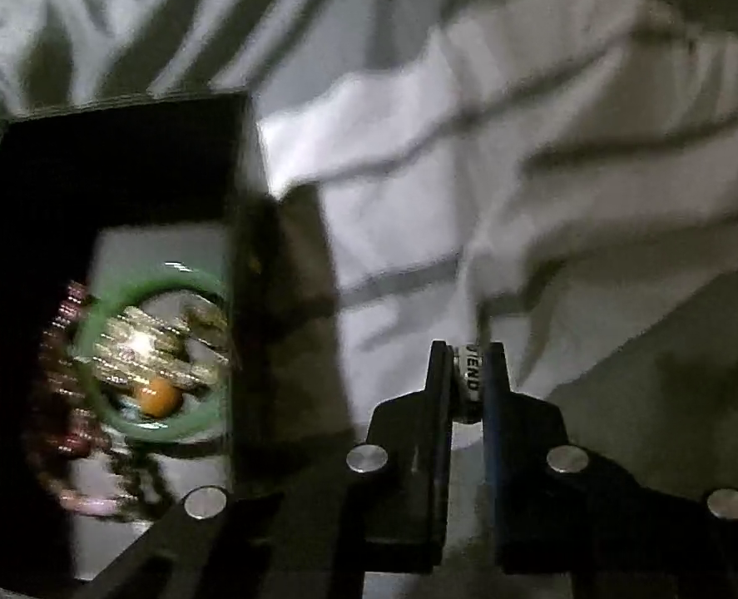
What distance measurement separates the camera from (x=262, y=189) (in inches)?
7.59

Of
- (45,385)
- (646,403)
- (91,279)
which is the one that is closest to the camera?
(646,403)

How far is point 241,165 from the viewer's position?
0.515 ft

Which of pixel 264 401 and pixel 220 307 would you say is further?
pixel 220 307

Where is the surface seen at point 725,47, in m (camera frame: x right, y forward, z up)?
(0.178, 0.192, 0.128)

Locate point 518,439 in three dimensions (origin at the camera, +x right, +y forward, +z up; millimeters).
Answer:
(26, 87, -26)

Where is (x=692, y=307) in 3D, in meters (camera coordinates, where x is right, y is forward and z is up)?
(0.128, 0.176, -0.006)

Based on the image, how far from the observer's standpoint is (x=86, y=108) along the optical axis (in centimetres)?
16.8

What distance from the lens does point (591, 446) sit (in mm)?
150

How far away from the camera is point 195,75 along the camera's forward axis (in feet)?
0.78

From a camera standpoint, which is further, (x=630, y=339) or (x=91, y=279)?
(x=91, y=279)

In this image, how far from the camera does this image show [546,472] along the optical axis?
0.249ft

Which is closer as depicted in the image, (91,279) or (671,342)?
(671,342)

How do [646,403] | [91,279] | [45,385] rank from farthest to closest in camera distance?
[91,279] > [45,385] > [646,403]

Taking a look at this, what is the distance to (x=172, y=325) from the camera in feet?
0.64

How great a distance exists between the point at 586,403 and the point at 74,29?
29.0 centimetres

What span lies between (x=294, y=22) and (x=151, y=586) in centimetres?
27.4

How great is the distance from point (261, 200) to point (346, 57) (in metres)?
0.09

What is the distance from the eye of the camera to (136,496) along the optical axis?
163 millimetres

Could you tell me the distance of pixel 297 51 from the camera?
25.1cm

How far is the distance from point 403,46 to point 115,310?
17.7 centimetres

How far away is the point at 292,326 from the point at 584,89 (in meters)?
0.15
